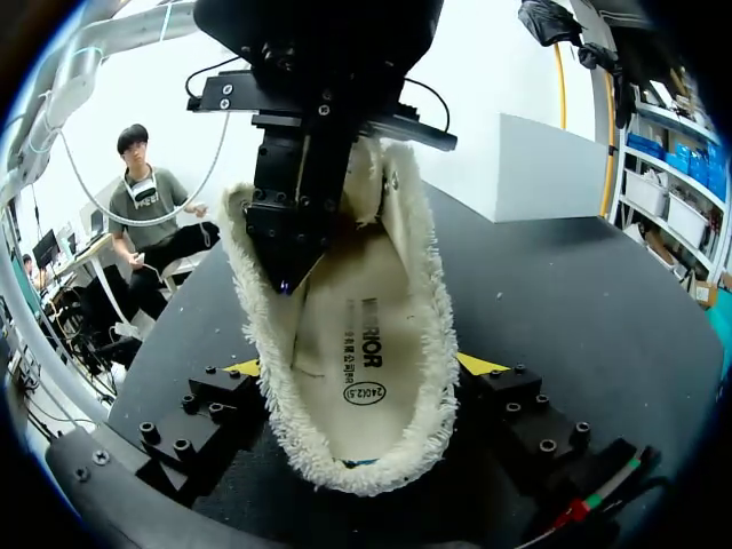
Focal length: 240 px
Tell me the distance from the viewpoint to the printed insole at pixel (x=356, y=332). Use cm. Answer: 11.7 cm.
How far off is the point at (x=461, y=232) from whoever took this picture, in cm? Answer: 25.7 cm.
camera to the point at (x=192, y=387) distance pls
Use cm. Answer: 6.4 cm.
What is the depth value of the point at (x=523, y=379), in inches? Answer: 2.5 in.
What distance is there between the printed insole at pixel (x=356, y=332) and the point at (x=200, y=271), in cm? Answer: 23.3 cm.
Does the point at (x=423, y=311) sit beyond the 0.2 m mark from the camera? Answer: No.
